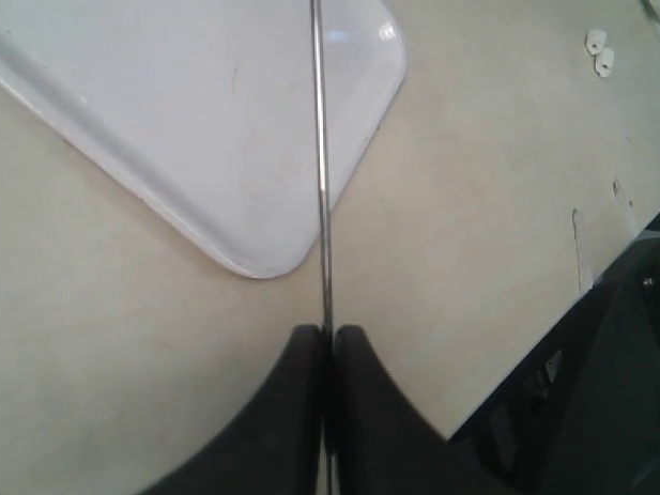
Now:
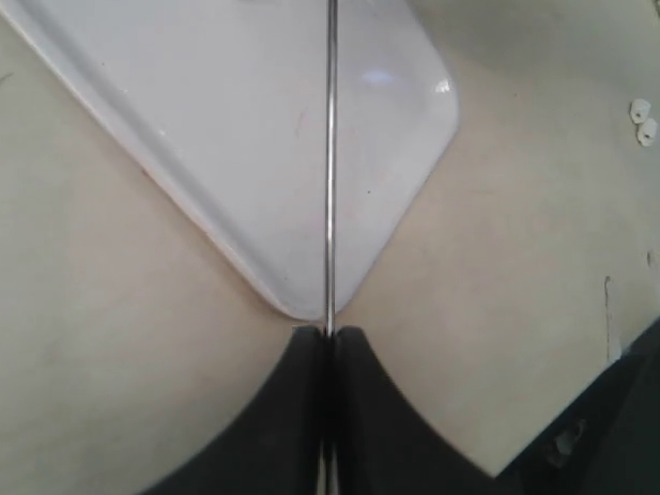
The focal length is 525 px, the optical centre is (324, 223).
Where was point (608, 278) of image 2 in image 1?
[575, 211]
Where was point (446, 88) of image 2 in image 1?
[390, 30]
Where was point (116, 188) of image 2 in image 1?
[38, 161]
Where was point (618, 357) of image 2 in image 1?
[590, 287]
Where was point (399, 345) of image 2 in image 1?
[364, 295]
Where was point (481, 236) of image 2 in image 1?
[441, 180]
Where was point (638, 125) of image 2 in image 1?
[595, 56]
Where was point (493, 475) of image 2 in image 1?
[472, 411]
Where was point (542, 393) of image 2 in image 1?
[516, 328]
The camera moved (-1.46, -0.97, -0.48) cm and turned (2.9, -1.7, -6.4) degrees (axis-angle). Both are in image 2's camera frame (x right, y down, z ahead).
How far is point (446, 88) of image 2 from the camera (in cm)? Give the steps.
In image 1: (390, 30)
Lens distortion: small
With the camera's turn undone = (390, 30) rotated by (-2.9, 1.7, 6.4) degrees = (424, 68)
Parallax in x = 424 − 446 = -22 px
Pixels from centre = 424 − 324 = 100 px
Depth = (focal length × move right − pixels from centre × move ahead) ÷ parallax = (525 × (-1.46) − 100 × (-0.48)) ÷ (-22) = (-766.5 − (-48)) ÷ (-22) = -718.5 ÷ (-22) = 32.7 cm
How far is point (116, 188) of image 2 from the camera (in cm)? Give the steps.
In image 1: (38, 161)
Lens distortion: small
With the camera's turn undone = (38, 161) rotated by (-2.9, 1.7, 6.4) degrees = (67, 159)
Parallax in x = 67 − 116 = -49 px
Pixels from centre = 67 − 324 = -257 px
Depth = (focal length × move right − pixels from centre × move ahead) ÷ parallax = (525 × (-1.46) − (-257) × (-0.48)) ÷ (-49) = (-766.5 − 123.36) ÷ (-49) = -889.86 ÷ (-49) = 18.2 cm
